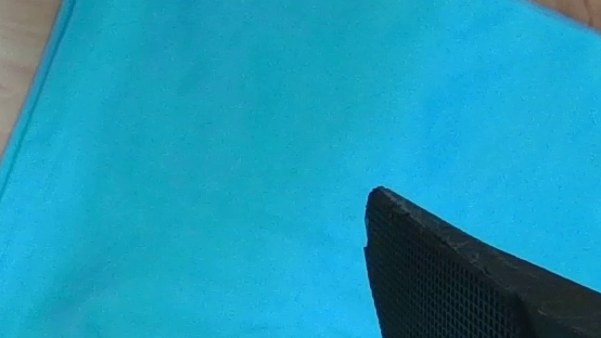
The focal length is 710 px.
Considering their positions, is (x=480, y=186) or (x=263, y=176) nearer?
(x=263, y=176)

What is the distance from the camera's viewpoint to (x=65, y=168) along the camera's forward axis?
0.281 meters

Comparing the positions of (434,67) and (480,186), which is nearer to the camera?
(434,67)

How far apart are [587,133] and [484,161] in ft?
0.171

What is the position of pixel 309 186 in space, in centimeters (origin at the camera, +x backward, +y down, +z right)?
(-32.0, 0.8, 0.3)

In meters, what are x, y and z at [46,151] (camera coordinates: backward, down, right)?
(-0.277, -0.007, -0.104)

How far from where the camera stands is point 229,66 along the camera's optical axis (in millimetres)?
291

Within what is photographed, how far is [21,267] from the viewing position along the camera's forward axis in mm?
288

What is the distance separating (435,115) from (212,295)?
12.8cm

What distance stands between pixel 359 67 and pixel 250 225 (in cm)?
8.4

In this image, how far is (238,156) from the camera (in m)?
0.305

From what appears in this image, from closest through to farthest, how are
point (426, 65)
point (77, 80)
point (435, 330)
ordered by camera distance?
1. point (435, 330)
2. point (77, 80)
3. point (426, 65)

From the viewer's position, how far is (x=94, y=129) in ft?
0.920

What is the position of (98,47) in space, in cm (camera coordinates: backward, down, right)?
(-27.0, -4.9, -8.1)

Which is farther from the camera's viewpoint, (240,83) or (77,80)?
(240,83)

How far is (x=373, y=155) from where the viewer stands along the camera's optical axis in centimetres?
32.5

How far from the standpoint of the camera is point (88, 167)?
0.284m

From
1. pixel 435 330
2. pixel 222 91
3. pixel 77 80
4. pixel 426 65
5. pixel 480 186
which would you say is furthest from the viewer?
pixel 480 186

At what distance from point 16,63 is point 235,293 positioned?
14.2 cm

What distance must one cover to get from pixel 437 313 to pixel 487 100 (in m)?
0.233

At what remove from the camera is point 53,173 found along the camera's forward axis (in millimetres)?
280

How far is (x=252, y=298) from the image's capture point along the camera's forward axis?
32.8 centimetres

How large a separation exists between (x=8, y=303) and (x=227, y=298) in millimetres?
97
